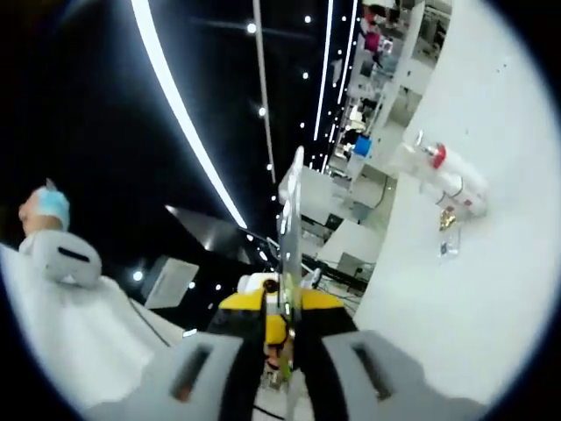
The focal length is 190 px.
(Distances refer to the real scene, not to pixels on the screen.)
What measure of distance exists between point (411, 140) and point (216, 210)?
127.54 inches

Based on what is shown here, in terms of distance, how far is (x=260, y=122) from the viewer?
3.244m

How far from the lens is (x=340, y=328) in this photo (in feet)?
0.222

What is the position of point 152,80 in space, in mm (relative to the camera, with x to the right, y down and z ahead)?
(-1352, -1331, 1181)

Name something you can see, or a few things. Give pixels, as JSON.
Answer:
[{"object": "red-capped bottle", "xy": [447, 180]}]

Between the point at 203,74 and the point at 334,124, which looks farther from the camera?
the point at 334,124

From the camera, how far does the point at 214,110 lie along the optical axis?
2.213m

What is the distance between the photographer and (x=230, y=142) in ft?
9.398

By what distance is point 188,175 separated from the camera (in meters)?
2.416

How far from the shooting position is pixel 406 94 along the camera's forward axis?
3.408m

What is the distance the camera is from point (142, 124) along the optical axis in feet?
4.595

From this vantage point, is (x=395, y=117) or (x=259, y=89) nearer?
(x=395, y=117)

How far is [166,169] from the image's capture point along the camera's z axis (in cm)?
201.3

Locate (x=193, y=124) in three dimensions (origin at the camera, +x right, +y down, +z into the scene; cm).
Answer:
(-95.7, -89.7, 166.5)

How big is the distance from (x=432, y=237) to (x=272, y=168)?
165.96 inches

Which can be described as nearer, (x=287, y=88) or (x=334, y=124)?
(x=287, y=88)

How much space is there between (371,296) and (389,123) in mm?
2615

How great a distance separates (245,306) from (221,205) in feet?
11.433
